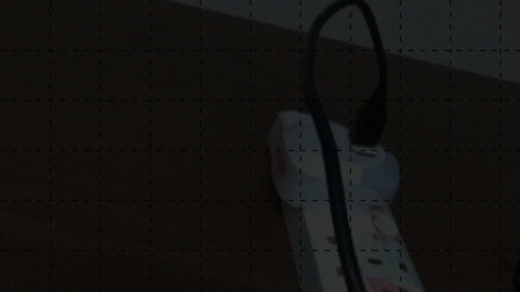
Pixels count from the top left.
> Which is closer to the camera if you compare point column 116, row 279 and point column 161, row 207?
Point column 116, row 279
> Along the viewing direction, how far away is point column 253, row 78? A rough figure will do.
52 cm
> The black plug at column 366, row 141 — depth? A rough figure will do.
36 cm
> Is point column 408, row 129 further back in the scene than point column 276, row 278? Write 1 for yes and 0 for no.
1
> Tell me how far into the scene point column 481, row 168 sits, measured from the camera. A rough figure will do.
50 cm
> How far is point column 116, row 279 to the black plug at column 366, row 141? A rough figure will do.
16 cm
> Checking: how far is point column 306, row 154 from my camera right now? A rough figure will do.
35 cm
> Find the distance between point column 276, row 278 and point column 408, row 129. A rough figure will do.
23 cm
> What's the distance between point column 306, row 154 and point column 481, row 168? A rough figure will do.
20 cm
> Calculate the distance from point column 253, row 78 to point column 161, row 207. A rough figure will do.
19 cm
